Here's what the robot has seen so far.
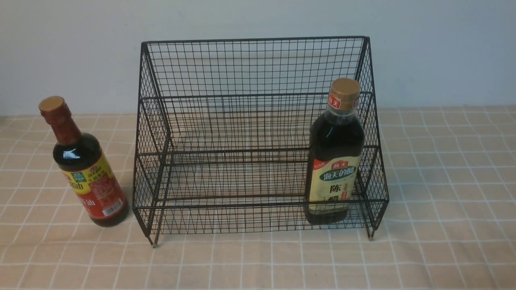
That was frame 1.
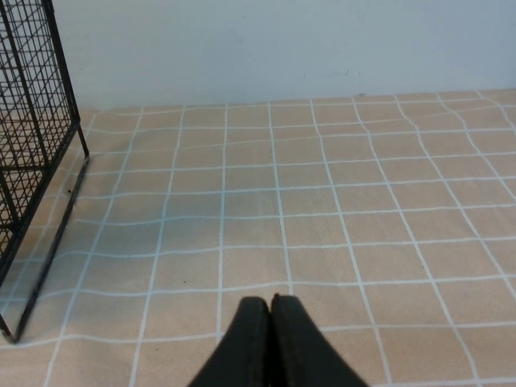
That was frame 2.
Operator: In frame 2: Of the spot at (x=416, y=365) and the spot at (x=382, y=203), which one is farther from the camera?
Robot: The spot at (x=382, y=203).
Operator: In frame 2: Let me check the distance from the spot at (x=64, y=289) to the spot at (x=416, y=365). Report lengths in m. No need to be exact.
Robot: Around 0.23 m.
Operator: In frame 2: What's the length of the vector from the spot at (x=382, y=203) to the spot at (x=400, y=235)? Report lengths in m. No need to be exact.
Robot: Around 0.04 m.
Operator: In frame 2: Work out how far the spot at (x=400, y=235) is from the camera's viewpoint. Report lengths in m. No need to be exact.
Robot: Around 0.38 m.
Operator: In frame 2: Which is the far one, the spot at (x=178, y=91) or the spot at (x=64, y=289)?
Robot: The spot at (x=178, y=91).
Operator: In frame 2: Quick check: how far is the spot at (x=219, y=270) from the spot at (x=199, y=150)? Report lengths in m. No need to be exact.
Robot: Around 0.18 m.
